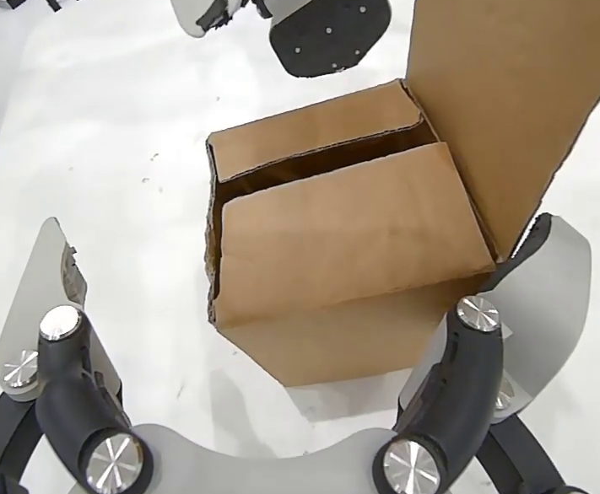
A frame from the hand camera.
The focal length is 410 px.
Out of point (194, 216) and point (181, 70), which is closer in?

point (194, 216)

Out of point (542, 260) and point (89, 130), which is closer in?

point (542, 260)

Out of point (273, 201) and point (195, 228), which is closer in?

point (273, 201)

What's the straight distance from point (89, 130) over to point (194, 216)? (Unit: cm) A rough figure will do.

15

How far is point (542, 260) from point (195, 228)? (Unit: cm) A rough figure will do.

19

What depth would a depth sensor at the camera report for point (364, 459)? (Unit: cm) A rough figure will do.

7

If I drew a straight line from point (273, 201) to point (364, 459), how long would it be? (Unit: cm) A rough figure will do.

8

